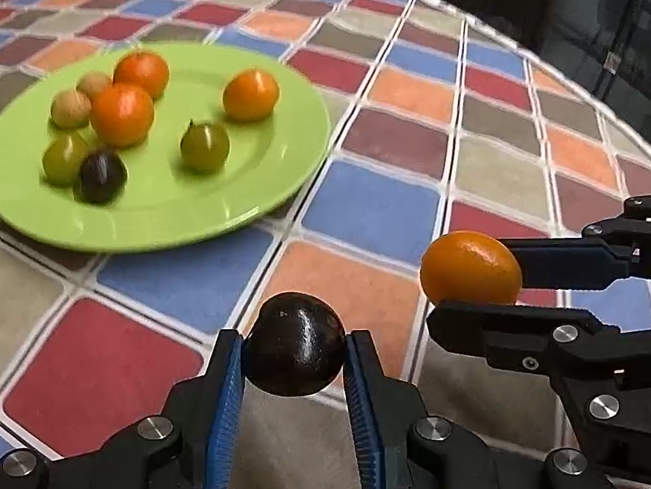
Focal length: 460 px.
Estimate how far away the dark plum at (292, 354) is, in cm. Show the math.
Actual size ≈ 2.9 cm
Edges: (274, 395), (319, 298)
Size in pixels = √((319 − 274)² + (395 − 298)²) = 107 px
Distance = focal length × actual size / size in pixels = 460 × 2.9 / 107 = 12.5 cm
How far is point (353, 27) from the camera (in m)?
0.457
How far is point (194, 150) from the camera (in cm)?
24.3
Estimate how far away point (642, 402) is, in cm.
7.3
